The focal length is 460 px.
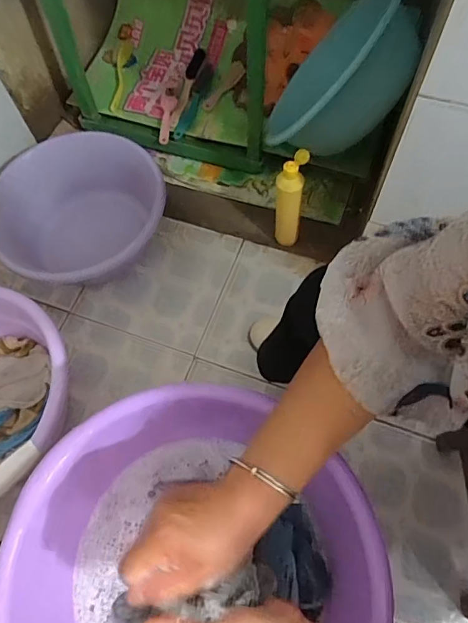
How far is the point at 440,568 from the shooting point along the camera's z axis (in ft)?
2.489

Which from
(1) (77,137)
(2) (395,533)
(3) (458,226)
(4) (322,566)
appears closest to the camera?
(3) (458,226)

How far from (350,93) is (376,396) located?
0.666 meters

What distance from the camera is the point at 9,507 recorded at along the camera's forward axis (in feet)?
2.776

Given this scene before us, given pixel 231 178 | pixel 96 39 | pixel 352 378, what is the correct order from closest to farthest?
1. pixel 352 378
2. pixel 231 178
3. pixel 96 39

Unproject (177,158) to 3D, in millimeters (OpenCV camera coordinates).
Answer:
(-139, -375, 1106)

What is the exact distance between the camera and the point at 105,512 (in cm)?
56.3

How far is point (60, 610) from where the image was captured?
0.511m

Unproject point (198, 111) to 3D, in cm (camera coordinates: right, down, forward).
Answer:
(-9.0, -50.0, 112.7)

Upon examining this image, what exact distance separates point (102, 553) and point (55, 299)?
1.941 ft

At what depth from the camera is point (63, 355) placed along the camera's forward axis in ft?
2.512

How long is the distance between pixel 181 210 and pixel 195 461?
632 millimetres

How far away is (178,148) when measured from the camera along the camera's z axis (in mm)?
1096

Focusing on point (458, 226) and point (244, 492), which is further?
point (244, 492)

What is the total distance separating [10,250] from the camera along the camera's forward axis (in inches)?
38.97

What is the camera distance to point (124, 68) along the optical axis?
116.0 centimetres

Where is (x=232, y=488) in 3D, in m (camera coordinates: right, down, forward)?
(-0.001, 0.143, 0.376)

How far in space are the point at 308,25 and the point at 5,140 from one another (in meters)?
0.818

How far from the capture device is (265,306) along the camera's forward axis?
3.142ft

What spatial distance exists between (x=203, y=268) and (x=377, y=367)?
68.9cm

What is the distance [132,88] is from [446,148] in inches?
34.88

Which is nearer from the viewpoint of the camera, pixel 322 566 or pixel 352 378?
pixel 352 378
